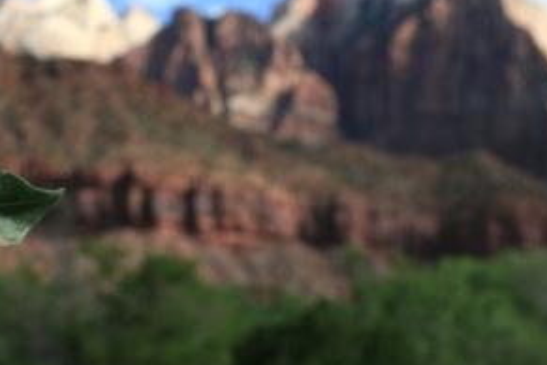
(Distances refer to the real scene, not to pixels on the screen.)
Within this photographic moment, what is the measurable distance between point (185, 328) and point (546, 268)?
38.1 m

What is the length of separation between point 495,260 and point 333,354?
5517cm

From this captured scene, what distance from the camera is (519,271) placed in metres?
69.9

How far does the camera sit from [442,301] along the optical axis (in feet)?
189

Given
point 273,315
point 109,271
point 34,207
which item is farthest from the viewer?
point 273,315

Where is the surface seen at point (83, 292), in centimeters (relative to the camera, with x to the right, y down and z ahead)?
(-479, 278, 3602)

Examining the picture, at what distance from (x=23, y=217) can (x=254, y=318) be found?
46.1 metres

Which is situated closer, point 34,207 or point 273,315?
point 34,207

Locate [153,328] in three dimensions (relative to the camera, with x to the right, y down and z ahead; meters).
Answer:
(-2.84, 3.45, 33.85)

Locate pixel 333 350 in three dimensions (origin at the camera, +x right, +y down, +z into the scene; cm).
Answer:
(106, 299, 2572)

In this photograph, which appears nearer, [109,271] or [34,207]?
[34,207]

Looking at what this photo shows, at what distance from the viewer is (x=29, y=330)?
113 feet

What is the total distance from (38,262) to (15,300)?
84.4ft

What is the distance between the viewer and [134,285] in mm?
34642

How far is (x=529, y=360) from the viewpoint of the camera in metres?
50.3

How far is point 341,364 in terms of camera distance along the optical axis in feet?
83.8

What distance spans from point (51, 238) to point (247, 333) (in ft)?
105

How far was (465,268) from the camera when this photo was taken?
73.6m

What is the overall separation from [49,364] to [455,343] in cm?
2041

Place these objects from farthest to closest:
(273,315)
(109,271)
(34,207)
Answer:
(273,315)
(109,271)
(34,207)

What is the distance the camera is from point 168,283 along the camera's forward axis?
3479cm

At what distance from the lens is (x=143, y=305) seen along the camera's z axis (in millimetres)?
34354
